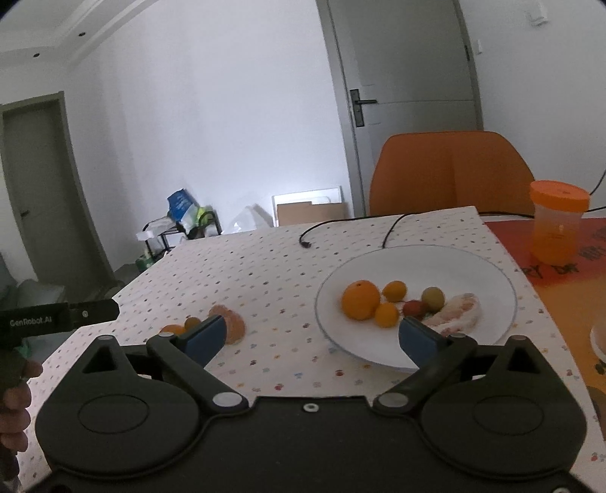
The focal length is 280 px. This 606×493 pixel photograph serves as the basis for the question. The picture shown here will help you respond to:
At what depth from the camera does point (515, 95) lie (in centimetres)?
87.2

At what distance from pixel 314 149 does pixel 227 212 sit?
2.486 ft

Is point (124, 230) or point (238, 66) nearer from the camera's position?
point (238, 66)

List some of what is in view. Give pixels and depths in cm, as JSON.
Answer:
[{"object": "plate", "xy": [474, 266], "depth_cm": 28.6}]

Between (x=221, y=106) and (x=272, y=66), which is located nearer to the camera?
(x=272, y=66)

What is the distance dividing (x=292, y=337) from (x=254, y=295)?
111mm

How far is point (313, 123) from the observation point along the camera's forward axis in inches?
61.65

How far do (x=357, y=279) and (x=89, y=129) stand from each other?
2.76 metres

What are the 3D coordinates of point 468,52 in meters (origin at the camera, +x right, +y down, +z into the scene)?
(0.901, -1.151, 1.145)

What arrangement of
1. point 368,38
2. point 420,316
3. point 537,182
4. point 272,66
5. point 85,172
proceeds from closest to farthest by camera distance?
point 420,316 < point 537,182 < point 368,38 < point 272,66 < point 85,172

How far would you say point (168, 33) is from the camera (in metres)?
1.39

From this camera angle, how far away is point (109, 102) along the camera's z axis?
1.67 metres

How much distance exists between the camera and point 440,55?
1.21 m

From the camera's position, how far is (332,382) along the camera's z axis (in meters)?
0.23

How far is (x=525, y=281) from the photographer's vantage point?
27.1 cm

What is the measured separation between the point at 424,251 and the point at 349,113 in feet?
4.58

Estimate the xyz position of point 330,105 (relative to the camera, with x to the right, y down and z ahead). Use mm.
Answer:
(106, -849, 1501)

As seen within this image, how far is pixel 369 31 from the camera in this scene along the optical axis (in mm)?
1236
